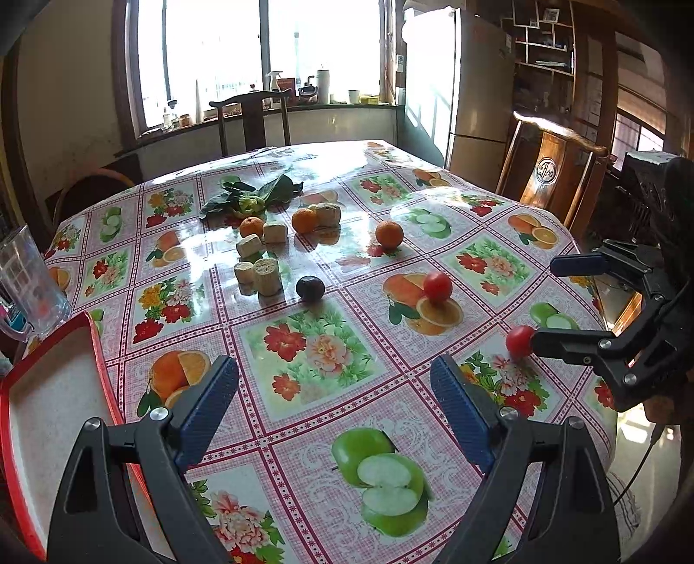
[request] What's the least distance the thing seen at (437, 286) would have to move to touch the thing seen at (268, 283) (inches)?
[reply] 5.7 inches.
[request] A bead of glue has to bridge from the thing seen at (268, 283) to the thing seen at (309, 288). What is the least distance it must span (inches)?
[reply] 0.7 inches.
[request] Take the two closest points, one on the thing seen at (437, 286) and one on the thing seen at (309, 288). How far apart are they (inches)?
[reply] 3.9 inches.
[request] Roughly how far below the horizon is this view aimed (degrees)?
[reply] 42°.
